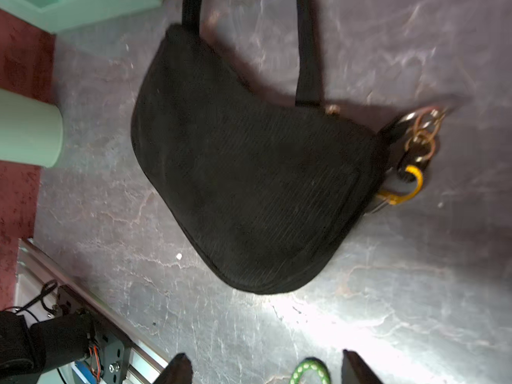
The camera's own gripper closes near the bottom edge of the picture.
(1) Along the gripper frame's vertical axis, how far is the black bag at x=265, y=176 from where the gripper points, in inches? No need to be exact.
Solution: The gripper should go 1 in up.
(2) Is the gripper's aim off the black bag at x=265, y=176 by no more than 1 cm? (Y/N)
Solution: N
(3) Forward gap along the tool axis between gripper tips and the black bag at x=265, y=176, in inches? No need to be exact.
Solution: About 5 in, forward only.
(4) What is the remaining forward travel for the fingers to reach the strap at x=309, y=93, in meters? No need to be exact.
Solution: 0.17 m forward.
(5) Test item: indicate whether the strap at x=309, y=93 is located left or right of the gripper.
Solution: I'm going with right.
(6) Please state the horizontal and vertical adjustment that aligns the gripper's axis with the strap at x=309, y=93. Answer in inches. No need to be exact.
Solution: Go 1 in right and 3 in up.
